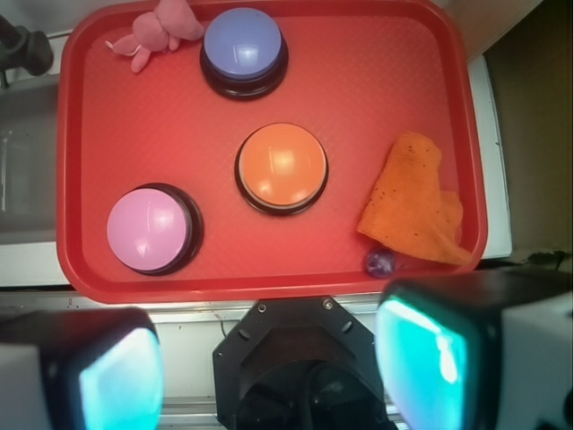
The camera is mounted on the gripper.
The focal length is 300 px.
Prompt: Locate the tray and estimate the distance from the camera (millimetres).
Response: (282, 248), 281 millimeters

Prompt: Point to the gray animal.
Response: Gray animal not visible.

Prompt: For the log: distance between point (341, 161) and point (543, 39)? Report lengths in millimetres. Roughly is fine. Number only.
Response: 211

